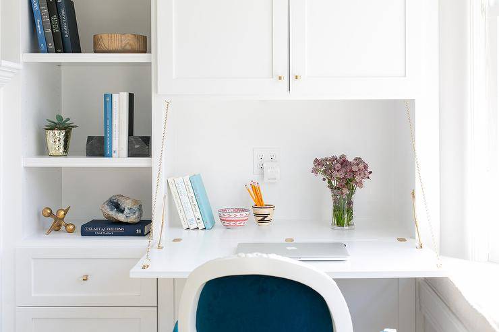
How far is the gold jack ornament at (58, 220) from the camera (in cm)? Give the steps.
Edge pixels: (42, 210), (75, 230)
True size ≈ 15.2 cm
Apparent size = √((75 − 42)² + (230 − 210)²) = 39 px
Focal length ≈ 510 px
Distance from the camera = focal length × true size ÷ apparent size = 510 × 15.2 ÷ 39 = 198.8 cm
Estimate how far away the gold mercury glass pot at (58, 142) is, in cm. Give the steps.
Edge pixels: (58, 129), (58, 156)
True size ≈ 10.4 cm
Apparent size = 156 − 129 = 27 px
Distance from the camera = focal length × true size ÷ apparent size = 510 × 10.4 ÷ 27 = 196.4 cm
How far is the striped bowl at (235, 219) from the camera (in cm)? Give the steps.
Edge pixels: (218, 214), (250, 214)
True size ≈ 12.9 cm
Apparent size = 250 − 218 = 32 px
Distance from the camera = focal length × true size ÷ apparent size = 510 × 12.9 ÷ 32 = 205.6 cm
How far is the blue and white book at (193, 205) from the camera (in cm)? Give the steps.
Edge pixels: (185, 176), (202, 229)
True size ≈ 22.6 cm
Apparent size = √((202 − 185)² + (229 − 176)²) = 56 px
Distance from the camera = focal length × true size ÷ apparent size = 510 × 22.6 ÷ 56 = 205.8 cm
